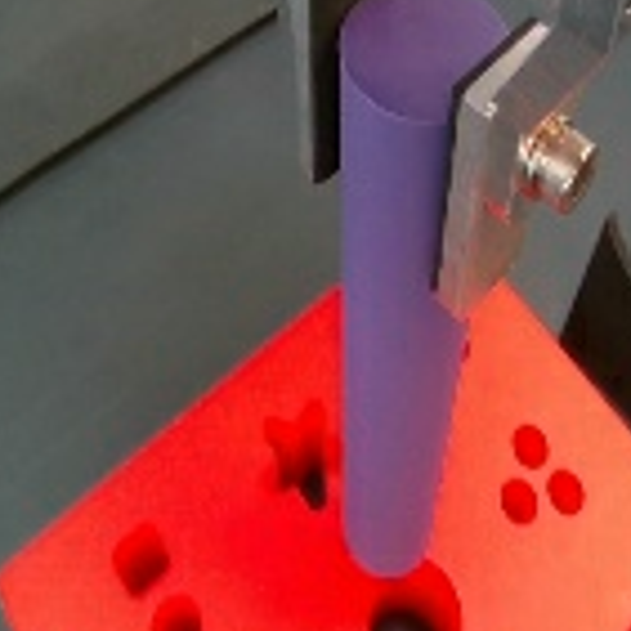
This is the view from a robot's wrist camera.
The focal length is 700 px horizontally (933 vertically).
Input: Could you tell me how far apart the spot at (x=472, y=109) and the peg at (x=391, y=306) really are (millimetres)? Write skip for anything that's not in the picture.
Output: 53 millimeters
